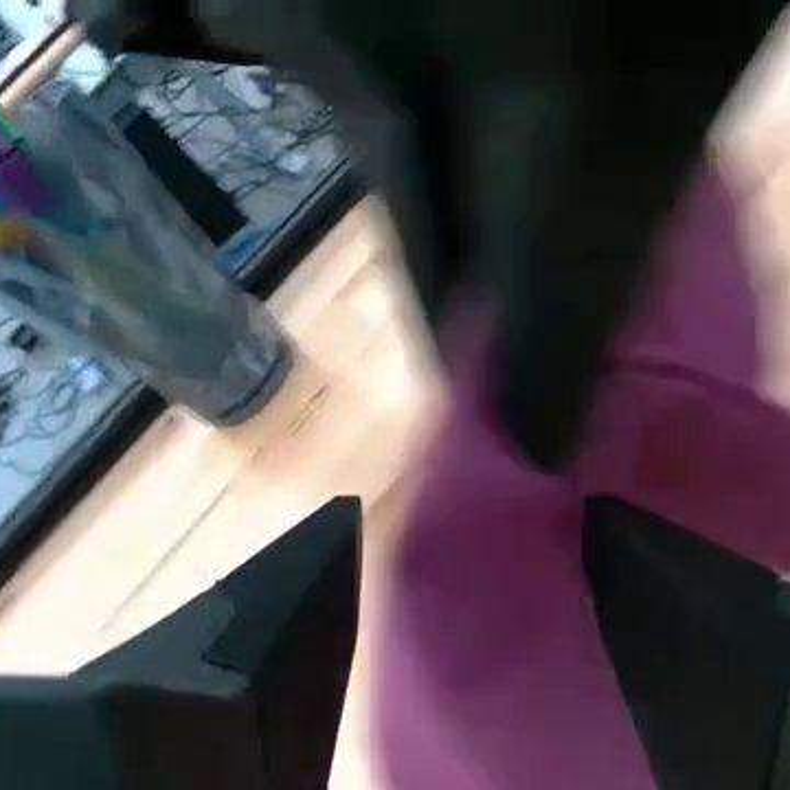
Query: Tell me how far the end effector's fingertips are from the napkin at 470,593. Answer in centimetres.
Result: About 1.2 cm straight-line.
